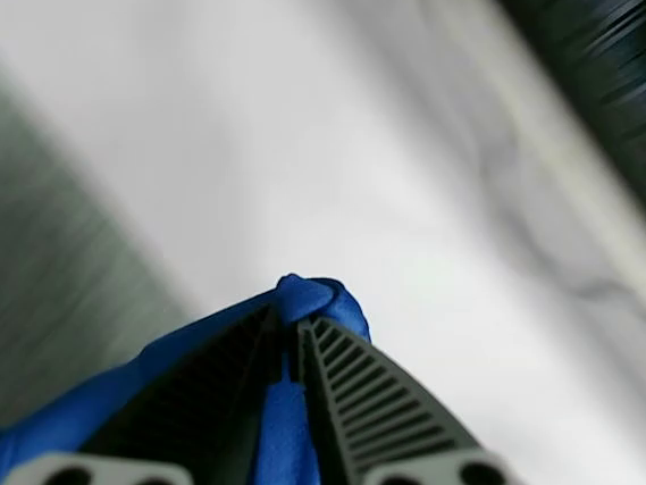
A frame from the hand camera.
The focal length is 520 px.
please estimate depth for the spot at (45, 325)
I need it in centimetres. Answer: The depth is 30.0 centimetres.
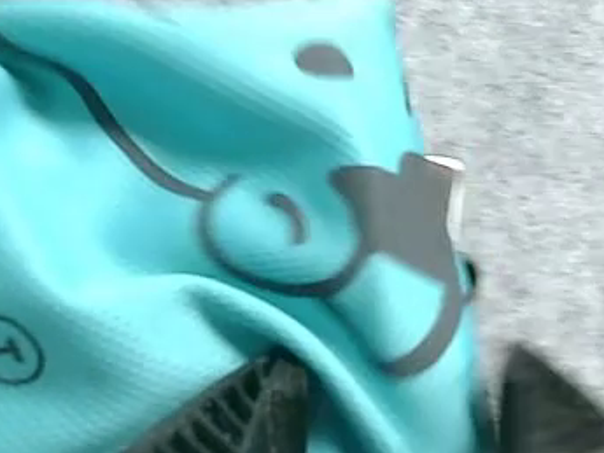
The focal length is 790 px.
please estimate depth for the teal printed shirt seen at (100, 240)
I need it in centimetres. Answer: The depth is 15.1 centimetres.
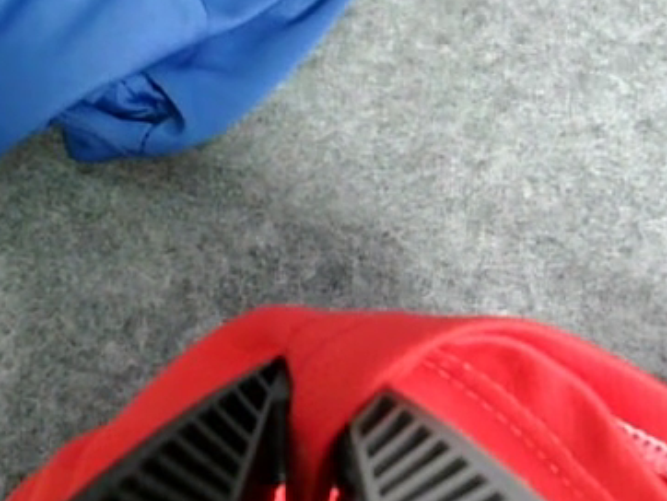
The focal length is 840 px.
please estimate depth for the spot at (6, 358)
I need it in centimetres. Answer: The depth is 22.5 centimetres.
